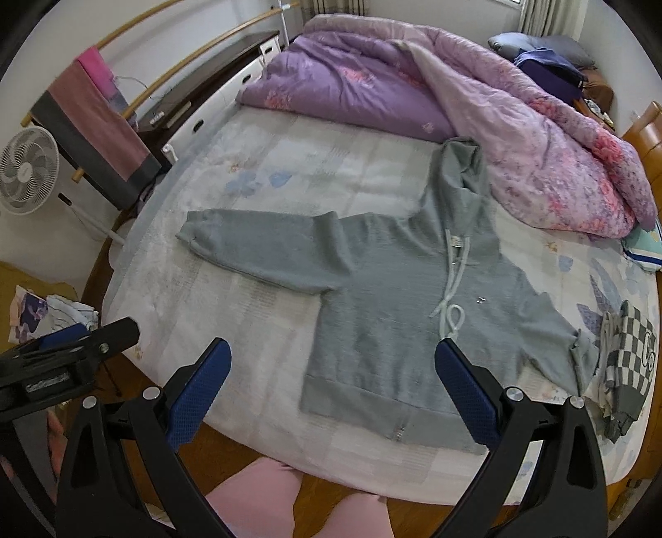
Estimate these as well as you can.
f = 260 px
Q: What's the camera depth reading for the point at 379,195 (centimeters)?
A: 61.7
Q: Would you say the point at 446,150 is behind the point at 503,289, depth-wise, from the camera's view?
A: Yes.
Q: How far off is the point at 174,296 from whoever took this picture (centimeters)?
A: 56.0
